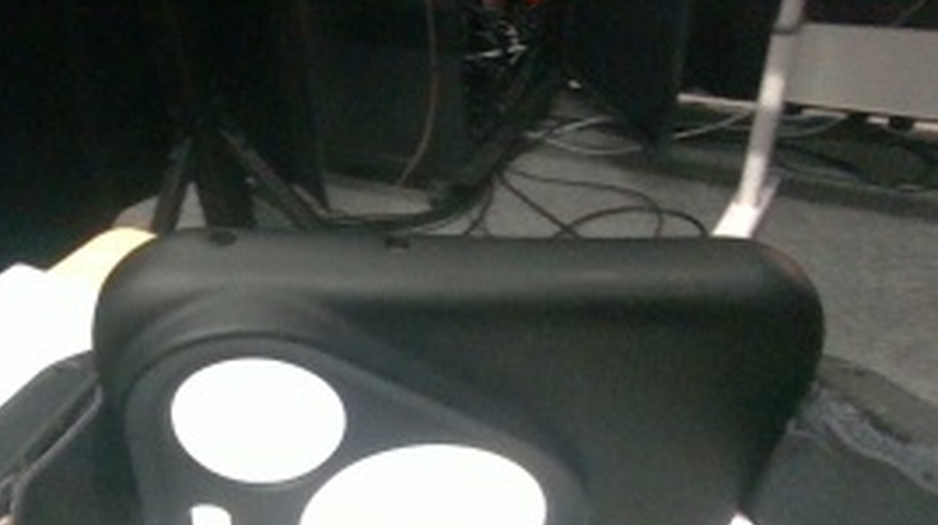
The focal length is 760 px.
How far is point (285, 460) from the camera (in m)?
0.08
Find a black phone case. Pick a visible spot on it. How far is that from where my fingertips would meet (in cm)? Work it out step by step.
Where the fingertips would meet: pixel (426, 389), depth: about 11.2 cm
Black phone case: pixel (449, 488), depth: about 8.4 cm
Forward = object depth - fingertip depth = 8.4 - 11.2 = -2.8 cm
Right of the fingertips: about 0.0 cm
Down from the fingertips: about 0.9 cm
Straight-line distance = sqrt(forward^2 + right^2 + down^2) = sqrt((-2.8)^2 + 0.0^2 + 0.9^2) = 2.9 cm
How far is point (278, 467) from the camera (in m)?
0.08
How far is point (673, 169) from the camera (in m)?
1.76
